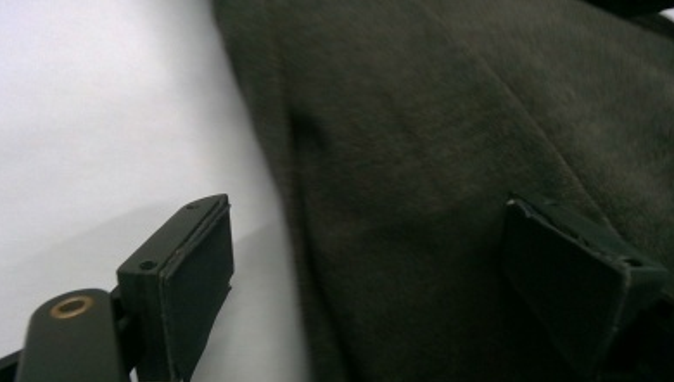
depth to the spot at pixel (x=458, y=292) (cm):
10
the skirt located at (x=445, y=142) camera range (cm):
13
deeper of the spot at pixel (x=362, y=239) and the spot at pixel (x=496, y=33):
spot at pixel (x=496, y=33)
